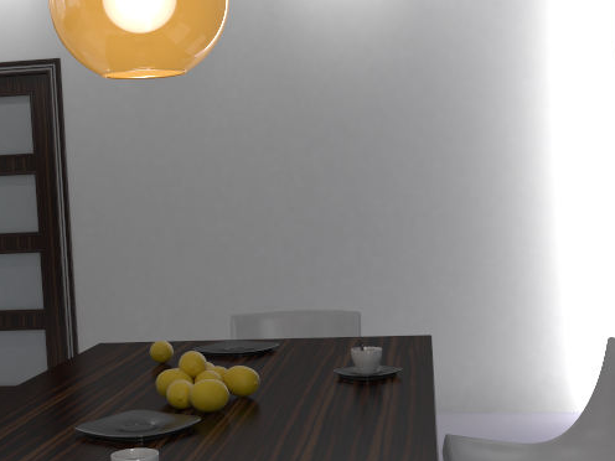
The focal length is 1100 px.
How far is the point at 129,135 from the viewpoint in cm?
615

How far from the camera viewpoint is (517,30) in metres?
5.91

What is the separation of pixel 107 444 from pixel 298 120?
13.1ft

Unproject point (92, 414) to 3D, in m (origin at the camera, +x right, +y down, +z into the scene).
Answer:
(-0.50, 0.43, 2.52)

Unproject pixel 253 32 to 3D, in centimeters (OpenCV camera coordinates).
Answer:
(-30, -107, 605)

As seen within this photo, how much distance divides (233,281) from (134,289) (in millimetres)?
575

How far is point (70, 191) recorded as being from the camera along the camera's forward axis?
20.4ft

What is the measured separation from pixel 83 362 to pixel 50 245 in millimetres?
3072

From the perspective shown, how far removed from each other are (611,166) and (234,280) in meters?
2.10

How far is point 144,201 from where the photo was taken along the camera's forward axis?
616 centimetres

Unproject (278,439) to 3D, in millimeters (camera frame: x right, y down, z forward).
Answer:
(-59, 422, 2203)

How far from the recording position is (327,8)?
6.01m

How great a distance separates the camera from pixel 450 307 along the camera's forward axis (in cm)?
602

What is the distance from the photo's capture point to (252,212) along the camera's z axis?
610 centimetres

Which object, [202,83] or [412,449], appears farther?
[202,83]

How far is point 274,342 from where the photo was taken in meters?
3.45

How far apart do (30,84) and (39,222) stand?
0.78 m

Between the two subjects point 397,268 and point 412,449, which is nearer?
point 412,449

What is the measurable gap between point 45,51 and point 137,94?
0.58m

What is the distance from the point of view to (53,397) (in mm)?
2749

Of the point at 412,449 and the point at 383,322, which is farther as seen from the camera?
the point at 383,322
